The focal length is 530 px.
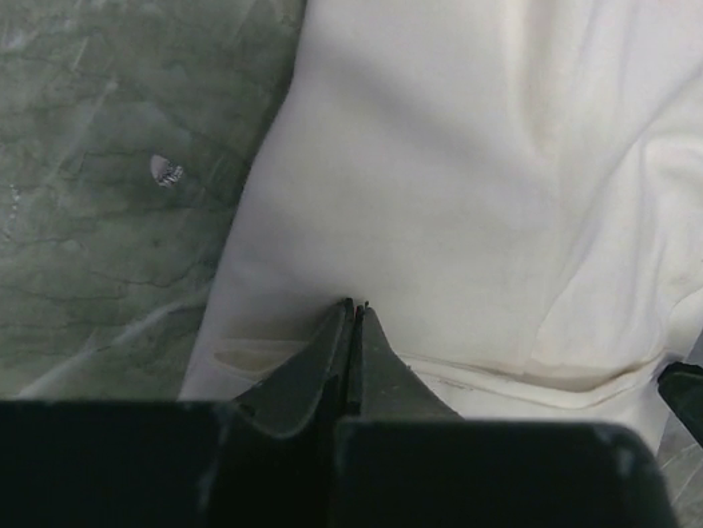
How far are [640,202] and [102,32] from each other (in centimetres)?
18.5

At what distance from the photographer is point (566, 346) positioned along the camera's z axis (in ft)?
0.663

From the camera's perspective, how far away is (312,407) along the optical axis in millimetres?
78

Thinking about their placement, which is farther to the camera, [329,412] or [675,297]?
[675,297]

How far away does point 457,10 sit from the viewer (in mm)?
134

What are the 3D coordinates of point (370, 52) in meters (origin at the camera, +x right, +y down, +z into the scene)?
(0.005, -0.052, 0.127)

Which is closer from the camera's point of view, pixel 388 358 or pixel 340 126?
pixel 388 358

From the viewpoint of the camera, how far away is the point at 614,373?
222mm

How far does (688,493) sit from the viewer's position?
35.2cm

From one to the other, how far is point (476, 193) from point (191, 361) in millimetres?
93

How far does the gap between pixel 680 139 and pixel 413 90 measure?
12.5 cm

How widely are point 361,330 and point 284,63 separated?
0.065 meters

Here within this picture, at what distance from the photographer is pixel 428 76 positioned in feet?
0.445

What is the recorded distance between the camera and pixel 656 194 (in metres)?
0.198

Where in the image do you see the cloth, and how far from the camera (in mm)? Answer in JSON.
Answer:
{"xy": [513, 171], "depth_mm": 157}

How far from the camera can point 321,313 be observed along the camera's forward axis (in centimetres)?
14.9

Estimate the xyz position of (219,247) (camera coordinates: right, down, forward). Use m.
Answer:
(-0.033, -0.004, 0.131)

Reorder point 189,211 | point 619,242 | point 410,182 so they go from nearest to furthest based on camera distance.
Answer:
point 189,211, point 410,182, point 619,242
